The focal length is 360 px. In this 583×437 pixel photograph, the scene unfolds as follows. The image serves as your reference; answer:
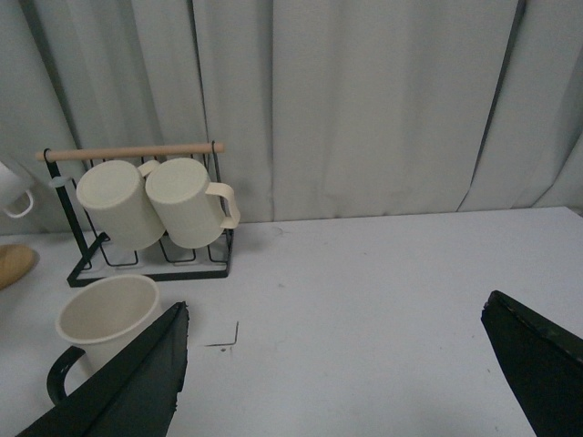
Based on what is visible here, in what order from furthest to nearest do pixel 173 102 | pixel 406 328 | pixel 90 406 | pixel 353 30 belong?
pixel 173 102, pixel 353 30, pixel 406 328, pixel 90 406

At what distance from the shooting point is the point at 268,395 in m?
0.359

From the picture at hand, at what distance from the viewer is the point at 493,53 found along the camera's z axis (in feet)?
1.581

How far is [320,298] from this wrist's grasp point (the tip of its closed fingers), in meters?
0.388

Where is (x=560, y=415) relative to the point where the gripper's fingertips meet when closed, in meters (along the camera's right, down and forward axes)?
(0.048, 0.018, -0.025)

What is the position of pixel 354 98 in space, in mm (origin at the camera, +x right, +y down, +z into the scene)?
(89, -177, 514)

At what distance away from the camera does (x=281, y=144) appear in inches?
21.46

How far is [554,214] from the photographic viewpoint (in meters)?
0.649

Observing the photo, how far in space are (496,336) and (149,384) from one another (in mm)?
86

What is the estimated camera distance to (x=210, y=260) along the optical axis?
1.762ft

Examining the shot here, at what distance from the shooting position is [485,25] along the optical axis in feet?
1.521

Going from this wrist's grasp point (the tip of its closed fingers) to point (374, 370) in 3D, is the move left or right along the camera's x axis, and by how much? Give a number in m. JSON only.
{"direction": "right", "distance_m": 0.080}

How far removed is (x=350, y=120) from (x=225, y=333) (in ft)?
1.124

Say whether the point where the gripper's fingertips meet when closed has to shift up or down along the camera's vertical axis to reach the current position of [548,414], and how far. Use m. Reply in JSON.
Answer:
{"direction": "down", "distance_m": 0.019}

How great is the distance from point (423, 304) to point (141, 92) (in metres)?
0.472

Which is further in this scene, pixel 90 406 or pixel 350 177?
pixel 350 177

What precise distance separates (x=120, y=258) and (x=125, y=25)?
1.047 ft

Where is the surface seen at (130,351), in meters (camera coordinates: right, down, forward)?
(-0.035, 0.028, 0.078)

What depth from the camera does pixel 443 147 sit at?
1.858 ft

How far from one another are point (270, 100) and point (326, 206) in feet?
0.683

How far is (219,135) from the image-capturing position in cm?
52.9

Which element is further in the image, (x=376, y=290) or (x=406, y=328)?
(x=376, y=290)

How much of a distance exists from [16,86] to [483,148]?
0.677 m

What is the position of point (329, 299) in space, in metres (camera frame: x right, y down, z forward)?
(0.049, 0.100, 0.477)

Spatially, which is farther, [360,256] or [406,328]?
[360,256]

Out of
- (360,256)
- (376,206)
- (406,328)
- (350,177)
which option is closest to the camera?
(406,328)

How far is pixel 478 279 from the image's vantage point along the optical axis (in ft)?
1.649
